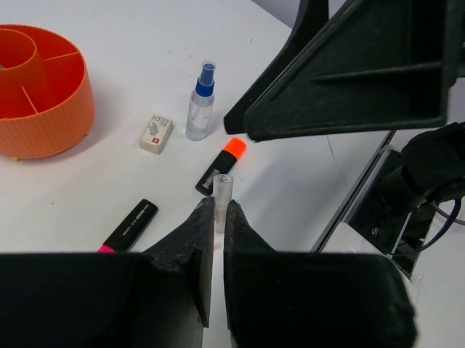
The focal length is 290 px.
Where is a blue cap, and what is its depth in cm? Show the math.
Pixel: (205, 83)
Edge pixels: (203, 96), (208, 61)
Size in pixels = √((208 - 203)² + (96 - 61)²) = 35 px
True size ≈ 4.2 cm
Depth = focal length · true size / size in pixels = 290 · 4.2 / 35 = 34.8 cm
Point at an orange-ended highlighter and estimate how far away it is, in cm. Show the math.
Pixel: (223, 163)
Edge pixels: (214, 161), (228, 172)
Size in pixels = √((228 - 214)² + (172 - 161)²) = 18 px
True size ≈ 2.6 cm
Depth = focal length · true size / size in pixels = 290 · 2.6 / 18 = 41.9 cm
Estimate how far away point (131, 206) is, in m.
0.36
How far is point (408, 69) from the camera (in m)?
0.11
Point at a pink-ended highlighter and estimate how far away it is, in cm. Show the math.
Pixel: (133, 226)
Edge pixels: (121, 224), (137, 238)
Size in pixels = √((137 - 121)² + (238 - 224)²) = 21 px
True size ≈ 2.6 cm
Depth = focal length · true size / size in pixels = 290 · 2.6 / 21 = 35.9 cm
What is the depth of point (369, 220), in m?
0.43
